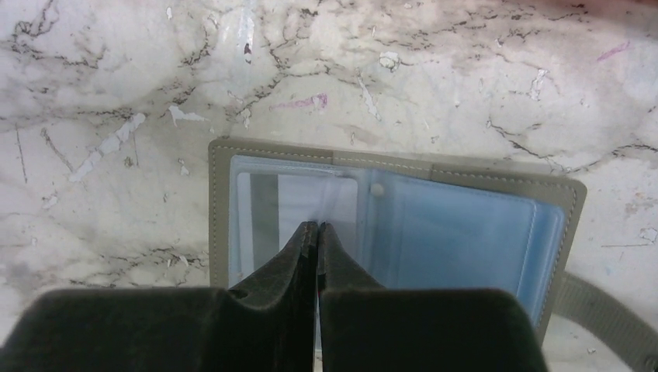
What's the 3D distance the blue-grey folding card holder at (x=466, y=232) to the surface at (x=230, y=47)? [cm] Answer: 13.2
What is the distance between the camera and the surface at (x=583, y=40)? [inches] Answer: 4.9
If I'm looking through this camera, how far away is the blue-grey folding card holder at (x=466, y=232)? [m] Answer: 0.147
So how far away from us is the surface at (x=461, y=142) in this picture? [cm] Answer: 14.1
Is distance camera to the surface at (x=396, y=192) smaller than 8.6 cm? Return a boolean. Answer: false
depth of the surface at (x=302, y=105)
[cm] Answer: 14.8
